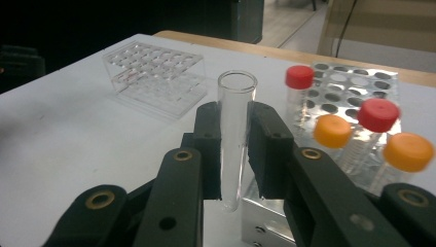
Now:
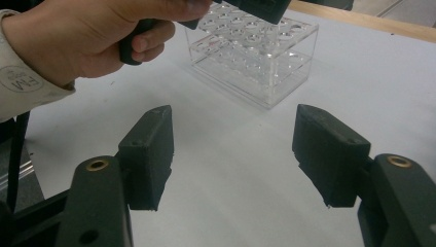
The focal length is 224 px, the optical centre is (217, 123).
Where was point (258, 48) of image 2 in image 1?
[161, 75]
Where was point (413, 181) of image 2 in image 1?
on the gripper
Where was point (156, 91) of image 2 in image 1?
[85, 118]
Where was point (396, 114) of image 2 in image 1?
hidden
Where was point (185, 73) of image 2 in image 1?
[111, 101]
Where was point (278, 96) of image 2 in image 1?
[184, 108]
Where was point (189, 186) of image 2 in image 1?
[118, 182]
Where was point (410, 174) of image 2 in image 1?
on the gripper
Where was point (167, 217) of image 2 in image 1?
hidden
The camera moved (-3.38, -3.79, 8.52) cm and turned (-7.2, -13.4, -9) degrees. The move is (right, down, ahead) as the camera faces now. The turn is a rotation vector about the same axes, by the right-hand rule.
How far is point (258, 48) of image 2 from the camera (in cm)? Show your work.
Same point in image 1: (161, 75)
Lens distortion: small
Without the rotation = (161, 75) rotated by (7.2, 13.4, 9) degrees = (224, 42)
Shift in x = 224 − 258 = -34 px
Pixels from centre = 224 − 217 = 7 px
Depth = (focal length × move right − pixels from centre × move ahead) ÷ shift = (224 × (-3.38) − 7 × 8.52) ÷ (-34) = (-757.12 − 59.64) ÷ (-34) = -816.76 ÷ (-34) = 24.0 cm
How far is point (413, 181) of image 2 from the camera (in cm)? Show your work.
Same point in image 1: it moves with the camera, so can't triangulate
Depth ≈ 6.1 cm
